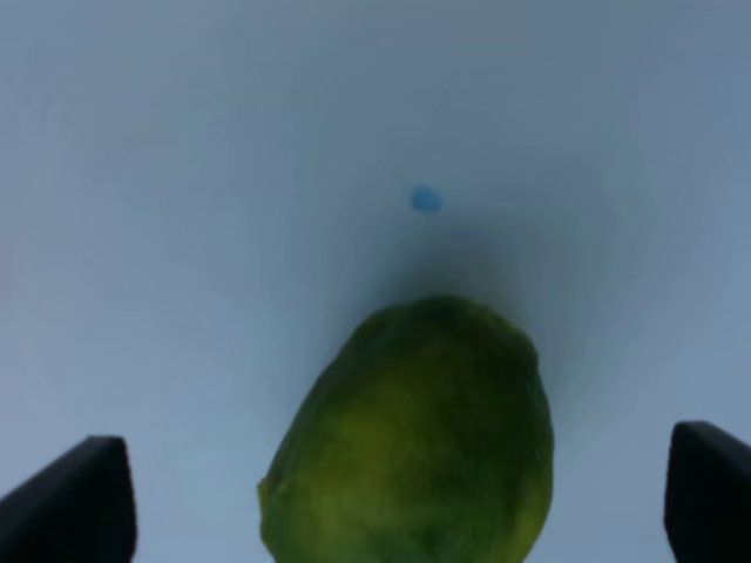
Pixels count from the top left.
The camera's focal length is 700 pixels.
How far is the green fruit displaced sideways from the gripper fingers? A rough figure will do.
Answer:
right: 3 mm
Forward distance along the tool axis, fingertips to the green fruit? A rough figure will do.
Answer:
15 mm
